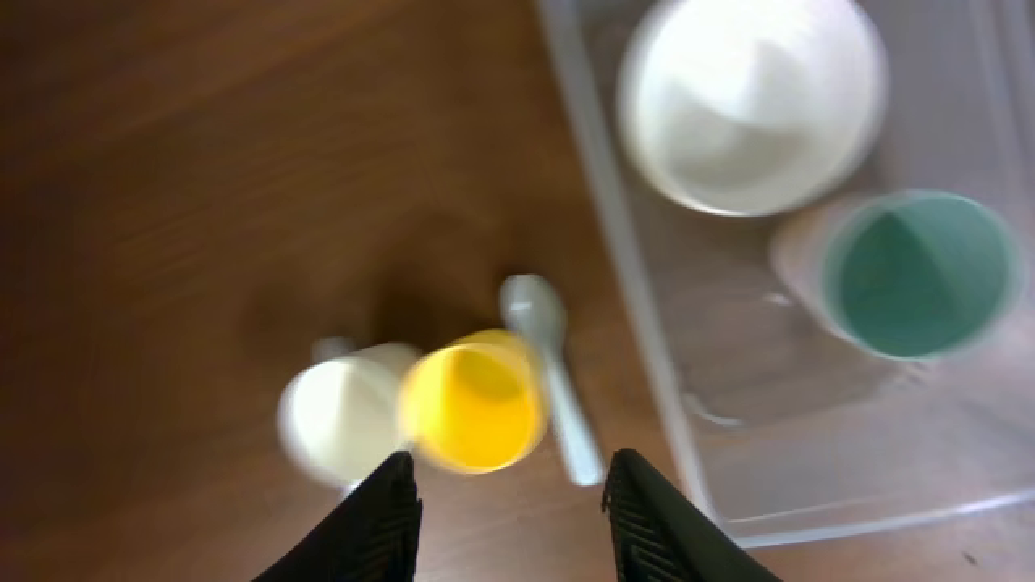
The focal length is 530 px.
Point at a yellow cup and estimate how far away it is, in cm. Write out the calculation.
Pixel: (473, 404)
Edges: (403, 426), (540, 385)
Span in the image = sqrt((540 - 403)^2 + (426 - 385)^2) = 143 px
Real span ≈ 8.7 cm
Depth = focal length * real span / span in the image = 530 * 8.7 / 143 = 32.2 cm
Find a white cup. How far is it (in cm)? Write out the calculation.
Pixel: (340, 401)
Edges: (334, 486), (353, 353)
Span in the image = sqrt((353 - 334)^2 + (486 - 353)^2) = 134 px
Real span ≈ 8.5 cm
Depth = focal length * real span / span in the image = 530 * 8.5 / 134 = 33.6 cm
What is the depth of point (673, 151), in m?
0.299
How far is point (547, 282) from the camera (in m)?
0.372
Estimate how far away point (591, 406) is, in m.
0.379
